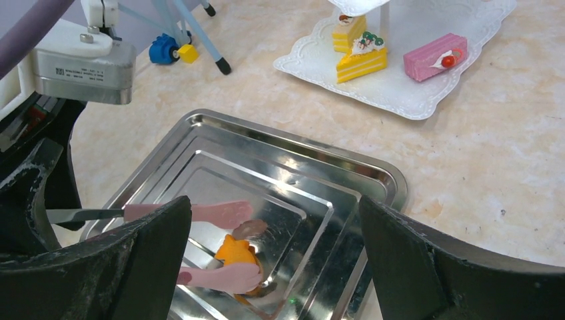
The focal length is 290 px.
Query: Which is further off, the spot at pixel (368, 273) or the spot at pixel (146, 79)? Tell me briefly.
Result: The spot at pixel (146, 79), by depth.
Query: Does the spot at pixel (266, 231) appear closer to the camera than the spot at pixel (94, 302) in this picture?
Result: No.
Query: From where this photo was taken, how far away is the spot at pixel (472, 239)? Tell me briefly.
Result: 254 mm from the camera.
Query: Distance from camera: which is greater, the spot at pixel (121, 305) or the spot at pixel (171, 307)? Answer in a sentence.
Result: The more distant is the spot at pixel (171, 307).
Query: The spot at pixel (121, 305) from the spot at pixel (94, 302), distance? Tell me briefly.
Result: 14 mm
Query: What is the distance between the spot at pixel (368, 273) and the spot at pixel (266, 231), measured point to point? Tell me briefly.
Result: Approximately 115 mm.
